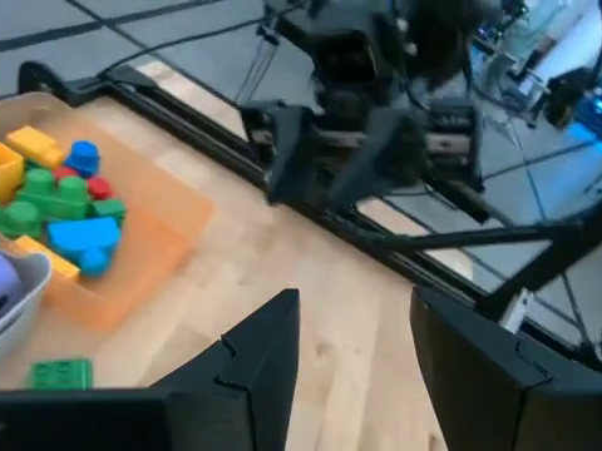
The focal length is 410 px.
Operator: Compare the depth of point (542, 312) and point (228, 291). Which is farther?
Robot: Point (542, 312)
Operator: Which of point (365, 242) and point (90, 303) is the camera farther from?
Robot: Point (365, 242)
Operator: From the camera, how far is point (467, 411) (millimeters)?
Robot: 73 millimeters
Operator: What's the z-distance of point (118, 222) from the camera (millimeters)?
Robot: 469 millimeters
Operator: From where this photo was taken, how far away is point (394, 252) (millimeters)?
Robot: 675 millimeters
